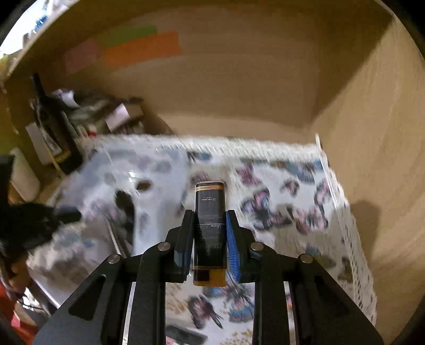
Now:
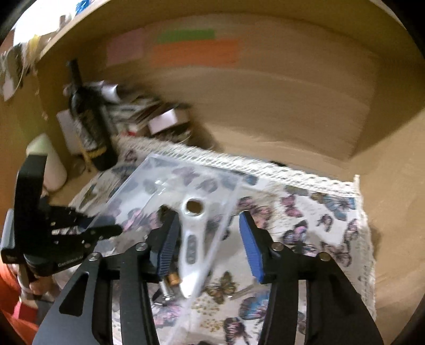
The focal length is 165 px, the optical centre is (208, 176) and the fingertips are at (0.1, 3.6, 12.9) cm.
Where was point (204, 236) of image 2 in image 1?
[157, 213]
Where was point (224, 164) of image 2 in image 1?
[177, 147]
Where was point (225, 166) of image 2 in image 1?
[178, 148]
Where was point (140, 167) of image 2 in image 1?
[101, 163]
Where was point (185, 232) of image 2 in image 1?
[138, 211]
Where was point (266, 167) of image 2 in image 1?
[219, 143]
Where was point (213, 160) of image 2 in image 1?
[166, 145]
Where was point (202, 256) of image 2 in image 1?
[155, 232]
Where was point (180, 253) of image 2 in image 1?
[135, 231]
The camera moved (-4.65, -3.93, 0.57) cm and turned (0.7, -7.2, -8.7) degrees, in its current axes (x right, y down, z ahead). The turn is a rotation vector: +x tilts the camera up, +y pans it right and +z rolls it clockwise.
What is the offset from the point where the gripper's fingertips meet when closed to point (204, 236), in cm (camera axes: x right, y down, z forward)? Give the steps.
Match in image 1: (157, 213)
Lens distortion: too large to triangulate
Estimated depth ≈ 22.0 cm
Right of the camera ≈ -0.6 cm
Down from the camera ≈ 8.5 cm
From the fingertips = (right, down, depth) − fingertips = (-0.6, 8.5, 22.0) − (0.1, 3.6, 12.9) = (-0.7, 4.9, 9.1) cm
Between the fingers? no
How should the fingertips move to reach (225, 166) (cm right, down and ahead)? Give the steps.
Match in image 1: (178, 148)
Lens distortion: small
With the camera's turn undone = (178, 148) rotated by (-0.7, 7.2, 8.7) degrees = (203, 148)
Parallax in x = 203 − 225 = -22 px
Pixels from centre = 203 − 208 = -5 px
Depth = (focal length × move right − pixels from centre × move ahead) ÷ parallax = (165 × (-4.65) − (-5) × 0.57) ÷ (-22) = (-767.25 − (-2.85)) ÷ (-22) = -764.4 ÷ (-22) = 34.7 cm
Right of the camera = (x − centre x) × depth ÷ focal length = (225 − 208) × 34.7 ÷ 165 = 3.6 cm
Down from the camera = (y − centre y) × depth ÷ focal length = (166 − 176) × 34.7 ÷ 165 = -2.1 cm
From the fingertips = (right, down, depth) − fingertips = (3.6, -2.1, 34.7) − (0.1, 3.6, 12.9) = (3.5, -5.7, 21.8) cm
Between the fingers? no
